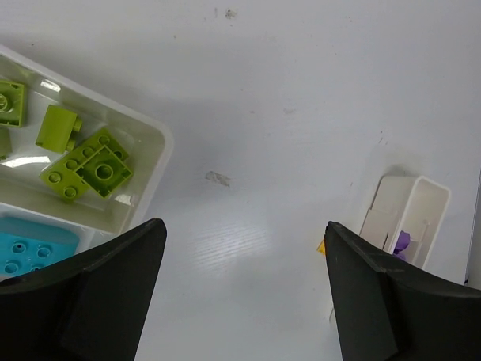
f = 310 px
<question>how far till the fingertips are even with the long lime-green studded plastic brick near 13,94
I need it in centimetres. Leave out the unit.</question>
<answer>11.7</answer>
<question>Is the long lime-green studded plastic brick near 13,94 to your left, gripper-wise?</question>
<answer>yes</answer>
